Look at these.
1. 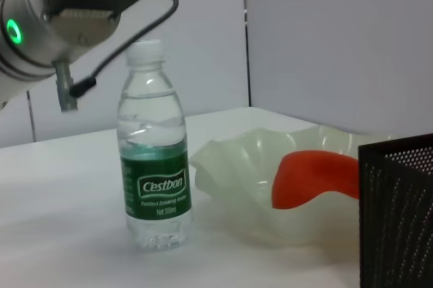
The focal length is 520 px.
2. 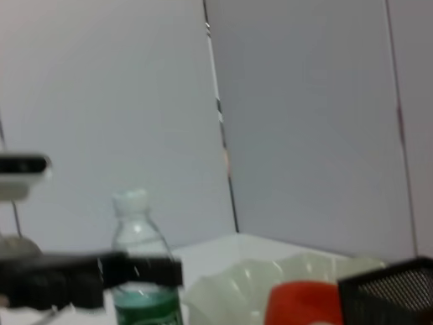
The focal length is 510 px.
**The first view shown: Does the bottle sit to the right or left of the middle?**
Left

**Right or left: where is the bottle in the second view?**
Left

